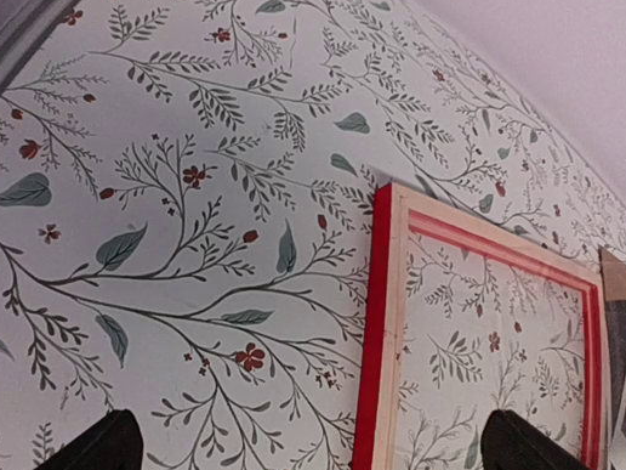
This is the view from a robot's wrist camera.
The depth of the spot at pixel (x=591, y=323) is 40 centimetres.
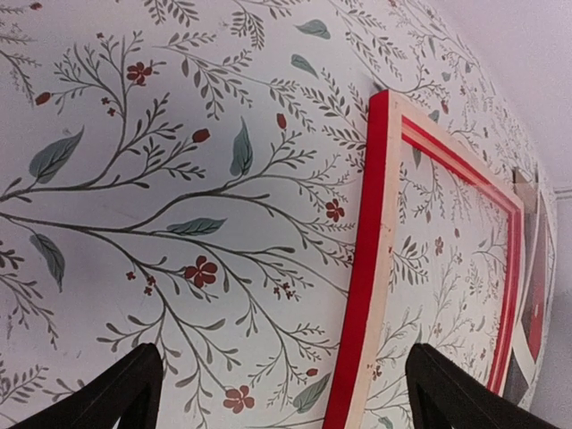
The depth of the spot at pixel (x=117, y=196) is 13 centimetres.
